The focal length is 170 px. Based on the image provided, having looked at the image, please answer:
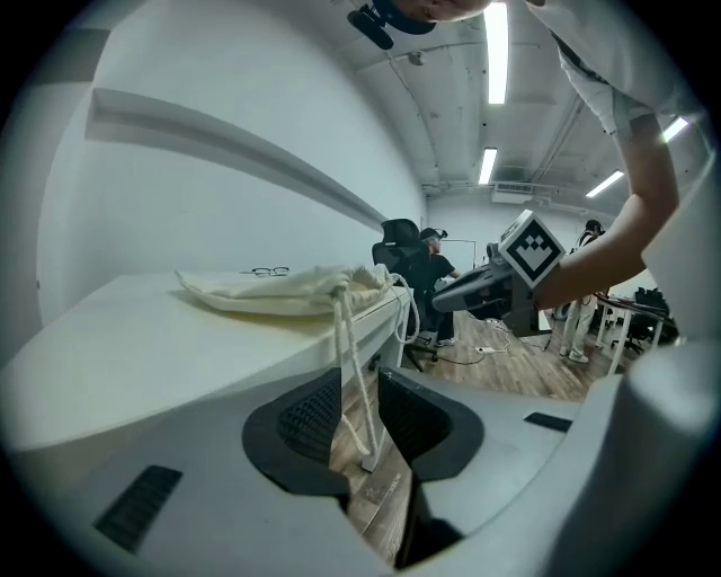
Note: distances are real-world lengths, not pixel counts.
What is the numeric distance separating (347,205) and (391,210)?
918 mm

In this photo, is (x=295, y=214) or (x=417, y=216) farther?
(x=417, y=216)

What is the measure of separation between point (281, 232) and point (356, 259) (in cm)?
101.4

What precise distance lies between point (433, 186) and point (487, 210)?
1.611 metres

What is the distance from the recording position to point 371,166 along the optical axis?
171.4cm

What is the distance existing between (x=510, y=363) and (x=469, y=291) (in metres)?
2.117

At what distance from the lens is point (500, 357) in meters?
1.564

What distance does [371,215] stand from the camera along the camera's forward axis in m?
2.148

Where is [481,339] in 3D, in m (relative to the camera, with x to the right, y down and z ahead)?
(1.733, 0.769, 2.089)

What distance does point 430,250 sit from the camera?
5.264ft

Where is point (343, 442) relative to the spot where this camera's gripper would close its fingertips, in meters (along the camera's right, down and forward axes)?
(-0.107, 0.823, 0.645)

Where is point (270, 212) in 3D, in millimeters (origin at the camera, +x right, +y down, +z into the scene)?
(-579, -478, 977)

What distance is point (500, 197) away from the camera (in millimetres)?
3369

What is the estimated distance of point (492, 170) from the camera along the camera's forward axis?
2.955 metres

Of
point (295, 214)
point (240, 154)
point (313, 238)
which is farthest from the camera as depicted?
point (313, 238)

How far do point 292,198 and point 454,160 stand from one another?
3800 millimetres

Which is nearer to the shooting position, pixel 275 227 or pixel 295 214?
pixel 275 227

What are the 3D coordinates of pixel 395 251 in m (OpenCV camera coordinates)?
(0.291, -0.285, 1.373)

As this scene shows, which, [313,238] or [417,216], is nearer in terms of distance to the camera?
[313,238]

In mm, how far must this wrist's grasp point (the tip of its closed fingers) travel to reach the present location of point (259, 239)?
1097

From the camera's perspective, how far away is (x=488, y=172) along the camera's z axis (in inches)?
102.31

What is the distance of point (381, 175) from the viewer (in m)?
1.946

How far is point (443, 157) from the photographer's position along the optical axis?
2.919m

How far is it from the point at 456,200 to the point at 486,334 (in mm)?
3745

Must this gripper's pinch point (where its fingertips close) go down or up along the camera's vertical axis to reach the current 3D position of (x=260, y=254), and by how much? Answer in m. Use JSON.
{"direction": "up", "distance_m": 0.254}

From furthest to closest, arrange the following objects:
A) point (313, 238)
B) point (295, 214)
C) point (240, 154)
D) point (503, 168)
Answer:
point (503, 168) > point (313, 238) > point (295, 214) > point (240, 154)

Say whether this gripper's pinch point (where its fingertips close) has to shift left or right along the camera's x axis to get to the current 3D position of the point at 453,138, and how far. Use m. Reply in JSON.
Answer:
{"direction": "right", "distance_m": 1.700}
